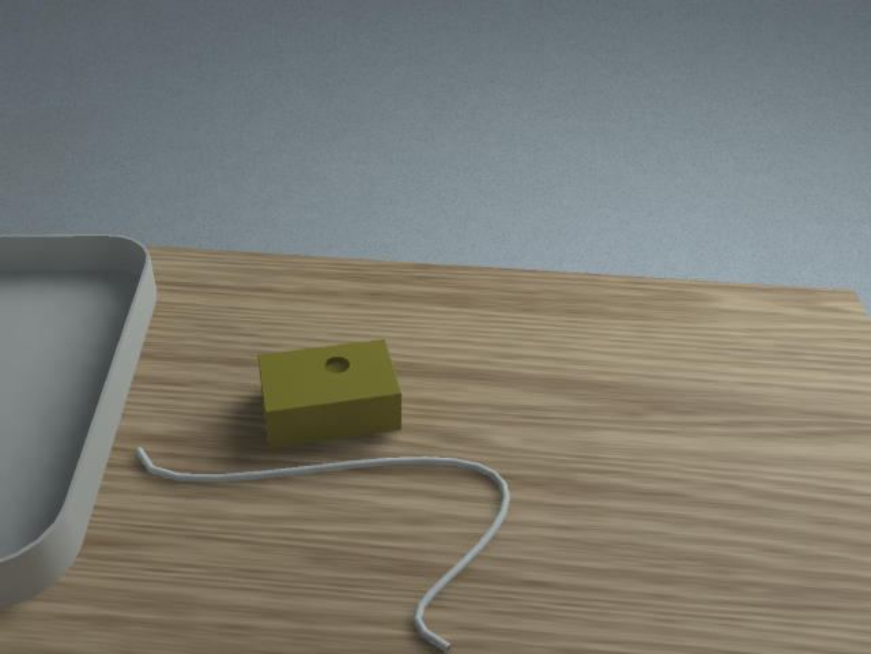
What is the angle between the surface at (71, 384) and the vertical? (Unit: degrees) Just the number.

90

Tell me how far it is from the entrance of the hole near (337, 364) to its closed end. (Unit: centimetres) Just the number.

0.5

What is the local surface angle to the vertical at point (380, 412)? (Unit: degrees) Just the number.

0

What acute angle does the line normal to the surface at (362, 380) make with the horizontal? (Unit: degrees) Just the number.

90

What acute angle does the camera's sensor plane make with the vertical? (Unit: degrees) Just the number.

38

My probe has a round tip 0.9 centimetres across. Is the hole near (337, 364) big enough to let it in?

yes

